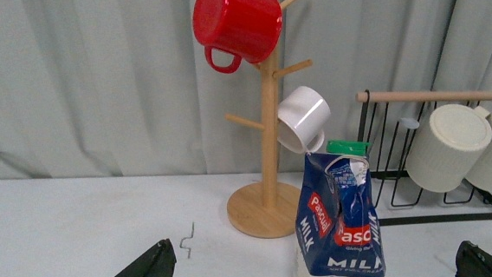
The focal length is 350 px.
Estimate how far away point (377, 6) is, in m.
0.465
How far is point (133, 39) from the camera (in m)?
0.451
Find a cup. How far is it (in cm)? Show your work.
Position in the image: (237, 21)
Endpoints: (193, 16), (276, 43)
Size in pixels = √((276 − 193)² + (43 − 16)²) = 87 px
Physical size ≈ 9.0 cm
Distance = focal length × physical size / size in pixels = 350 × 9.0 / 87 = 36.2 cm
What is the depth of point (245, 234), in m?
0.479
